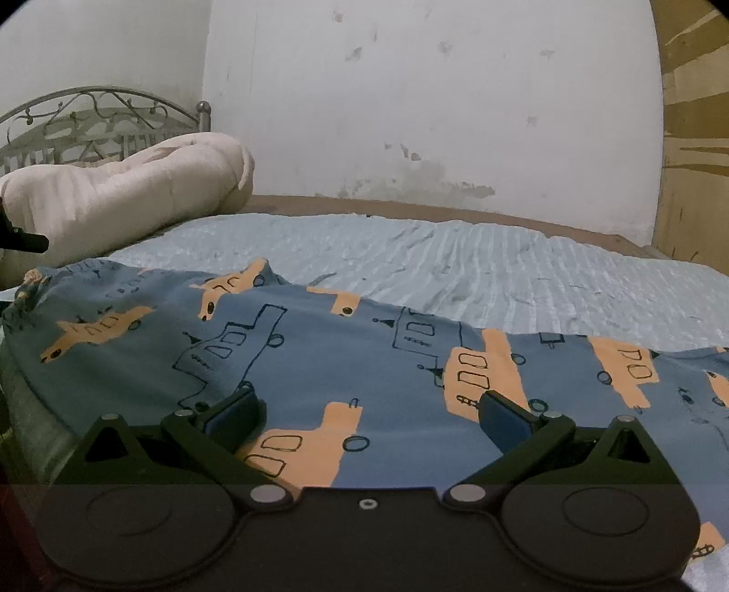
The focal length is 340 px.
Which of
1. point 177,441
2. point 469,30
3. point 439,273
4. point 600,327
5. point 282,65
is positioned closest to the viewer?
point 177,441

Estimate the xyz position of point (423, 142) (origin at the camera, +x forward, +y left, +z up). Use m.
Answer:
(1.361, -0.229, 0.767)

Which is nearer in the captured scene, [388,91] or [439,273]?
[439,273]

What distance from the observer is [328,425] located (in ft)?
0.48

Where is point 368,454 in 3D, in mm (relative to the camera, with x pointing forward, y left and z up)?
(131, 1, -57)

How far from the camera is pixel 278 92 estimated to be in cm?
145.8

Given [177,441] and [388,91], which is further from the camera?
[388,91]

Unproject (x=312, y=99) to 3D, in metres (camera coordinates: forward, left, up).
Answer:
(1.426, 0.290, 1.069)

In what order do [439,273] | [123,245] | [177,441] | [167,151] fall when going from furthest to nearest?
[167,151] > [123,245] > [439,273] > [177,441]

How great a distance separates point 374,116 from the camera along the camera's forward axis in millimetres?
1378

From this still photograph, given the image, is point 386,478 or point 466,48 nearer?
point 386,478

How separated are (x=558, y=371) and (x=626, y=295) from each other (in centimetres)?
27.4

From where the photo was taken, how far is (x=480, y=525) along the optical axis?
4.7 cm

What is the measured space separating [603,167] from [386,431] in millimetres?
1542

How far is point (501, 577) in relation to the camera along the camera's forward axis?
0.04 m

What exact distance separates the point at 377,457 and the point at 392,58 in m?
1.65

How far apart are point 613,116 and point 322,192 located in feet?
4.74

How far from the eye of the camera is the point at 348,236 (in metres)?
0.55

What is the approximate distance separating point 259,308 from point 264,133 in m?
1.75

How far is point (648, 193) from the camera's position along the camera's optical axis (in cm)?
105.7

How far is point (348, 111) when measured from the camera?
140.3cm

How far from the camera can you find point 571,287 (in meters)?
0.35

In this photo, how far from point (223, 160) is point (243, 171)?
10.0cm
